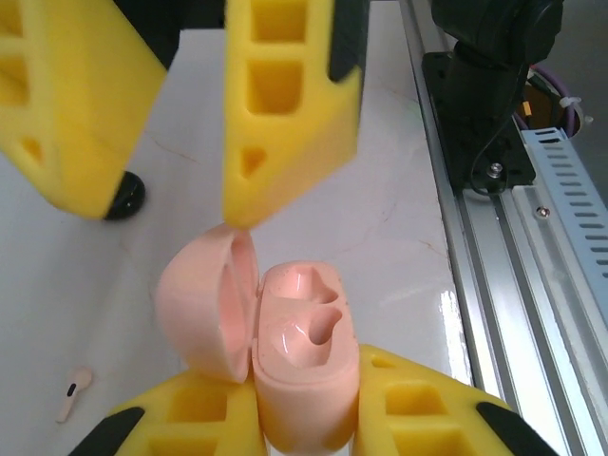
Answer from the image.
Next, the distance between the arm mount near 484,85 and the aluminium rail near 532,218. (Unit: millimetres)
119 millimetres.
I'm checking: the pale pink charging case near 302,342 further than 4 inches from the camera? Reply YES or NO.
NO.
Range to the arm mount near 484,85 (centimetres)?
31.7 centimetres.
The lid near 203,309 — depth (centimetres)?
6.2 centimetres.
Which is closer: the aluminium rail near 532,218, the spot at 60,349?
The spot at 60,349.
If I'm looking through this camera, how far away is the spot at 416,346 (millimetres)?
250 millimetres.
